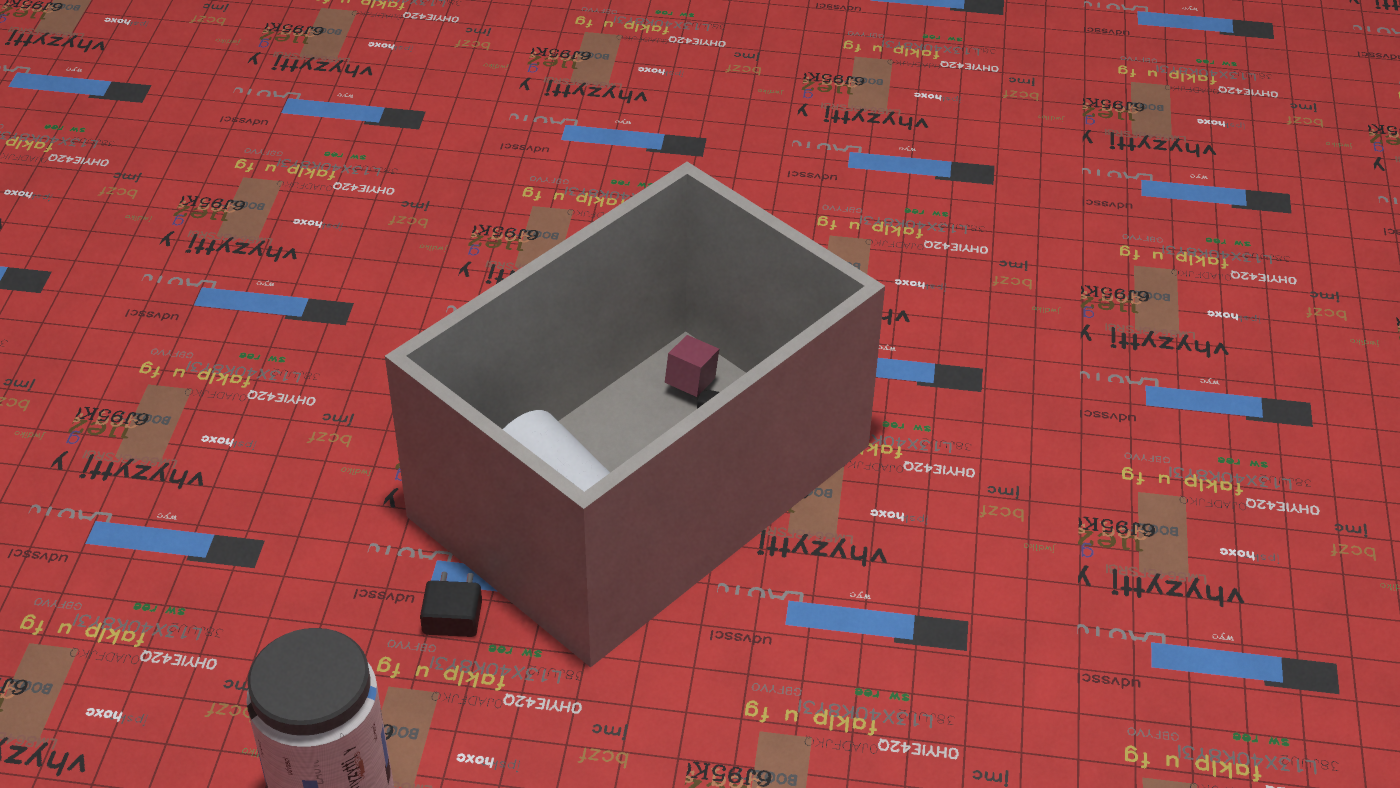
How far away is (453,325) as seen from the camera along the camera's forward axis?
4.728ft

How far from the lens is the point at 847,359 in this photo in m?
1.49

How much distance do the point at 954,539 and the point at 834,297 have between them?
203mm

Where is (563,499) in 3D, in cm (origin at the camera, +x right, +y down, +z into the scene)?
(-8.9, 6.9, 133.6)

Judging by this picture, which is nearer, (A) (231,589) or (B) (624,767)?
(B) (624,767)

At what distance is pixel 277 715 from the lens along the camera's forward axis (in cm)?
124.1

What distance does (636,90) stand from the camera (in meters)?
1.91

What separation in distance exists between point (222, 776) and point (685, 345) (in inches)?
19.20

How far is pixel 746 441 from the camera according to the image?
56.73 inches

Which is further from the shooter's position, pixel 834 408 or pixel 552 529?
pixel 834 408

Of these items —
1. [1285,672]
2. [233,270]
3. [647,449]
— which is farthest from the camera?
[233,270]

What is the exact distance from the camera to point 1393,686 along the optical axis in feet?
4.73

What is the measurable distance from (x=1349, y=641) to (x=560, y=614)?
566mm

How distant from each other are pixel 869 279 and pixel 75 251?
2.323 ft

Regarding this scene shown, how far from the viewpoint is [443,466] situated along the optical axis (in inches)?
56.88

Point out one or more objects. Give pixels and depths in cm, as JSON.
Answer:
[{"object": "jar", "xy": [317, 713], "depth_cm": 124.2}, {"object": "block", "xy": [691, 365], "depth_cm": 159.4}]

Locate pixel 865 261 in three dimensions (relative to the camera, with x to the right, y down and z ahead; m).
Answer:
(0.141, -0.113, 1.747)

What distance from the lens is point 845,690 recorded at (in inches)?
56.40
